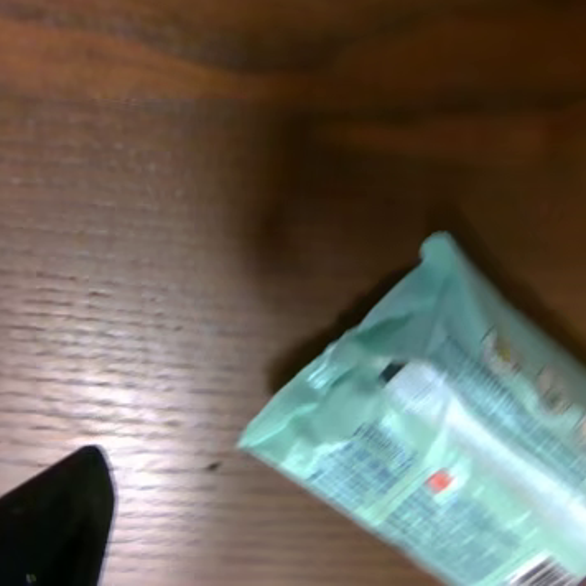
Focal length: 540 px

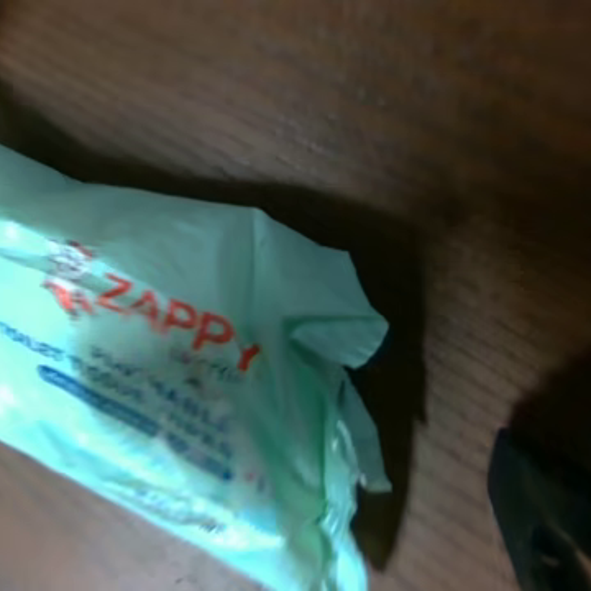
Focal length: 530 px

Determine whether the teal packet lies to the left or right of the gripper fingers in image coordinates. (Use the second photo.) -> Left.
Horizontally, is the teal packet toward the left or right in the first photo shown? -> Right.
